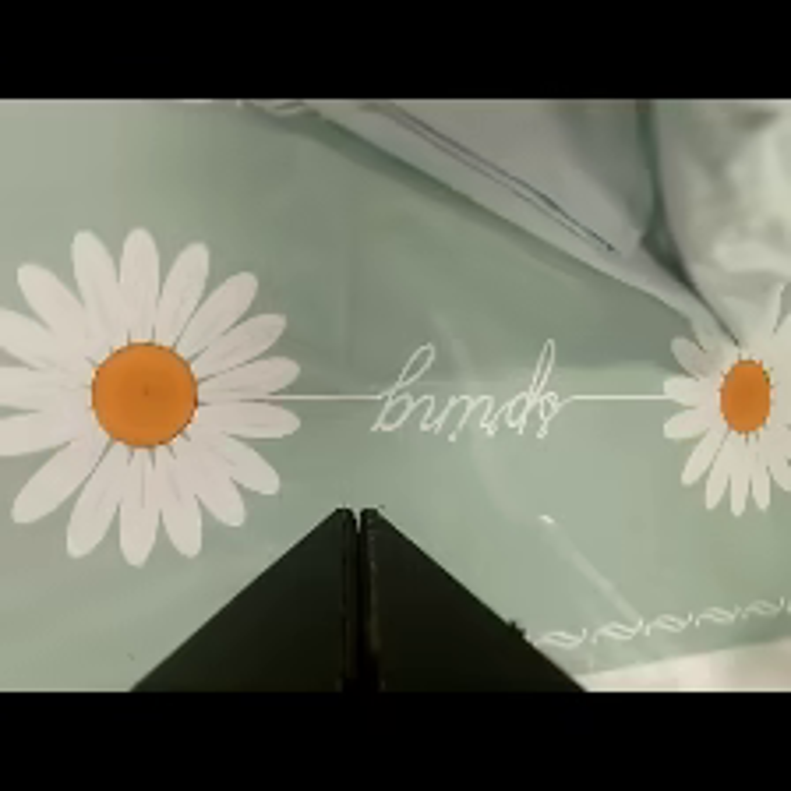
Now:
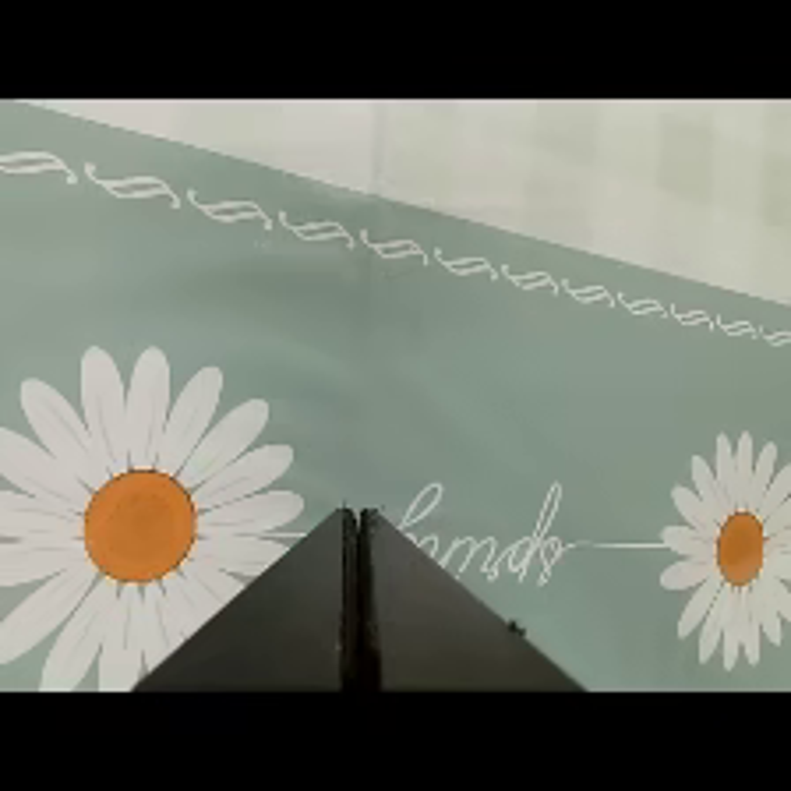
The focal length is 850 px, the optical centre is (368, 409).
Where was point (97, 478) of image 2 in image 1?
[99, 352]
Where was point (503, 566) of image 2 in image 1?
[501, 422]
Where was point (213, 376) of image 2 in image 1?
[201, 252]
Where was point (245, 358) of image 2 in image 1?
[230, 233]
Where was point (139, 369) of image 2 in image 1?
[128, 249]
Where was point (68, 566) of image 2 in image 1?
[81, 434]
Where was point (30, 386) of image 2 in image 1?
[27, 270]
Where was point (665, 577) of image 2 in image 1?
[668, 427]
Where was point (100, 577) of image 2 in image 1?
[112, 443]
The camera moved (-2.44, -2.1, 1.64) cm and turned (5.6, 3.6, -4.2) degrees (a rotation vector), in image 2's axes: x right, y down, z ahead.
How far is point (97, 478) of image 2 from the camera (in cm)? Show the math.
Same point in image 1: (99, 352)
Lens distortion: small
Corrected for the turn = (99, 352) rotated by (-5.6, -3.6, 4.2) degrees = (42, 413)
Parallax in y = 413 - 478 = -65 px
Pixels from centre = 413 - 409 = 4 px
Depth = (focal length · move down - pixels from centre · move ahead) / parallax = (850 · (-2.1) - 4 · 1.64) / (-65) = (-1785 - 6.56) / (-65) = -1791.56 / (-65) = 27.6 cm
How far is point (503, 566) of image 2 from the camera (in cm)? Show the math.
Same point in image 1: (501, 422)
Lens distortion: small
Corrected for the turn = (501, 422) rotated by (-5.6, -3.6, 4.2) degrees = (443, 513)
Parallax in x = 443 - 503 = -60 px
Pixels from centre = 443 - 368 = 75 px
Depth = (focal length · move right - pixels from centre · move ahead) / parallax = (850 · (-2.44) - 75 · 1.64) / (-60) = (-2074 - 123) / (-60) = -2197 / (-60) = 36.6 cm
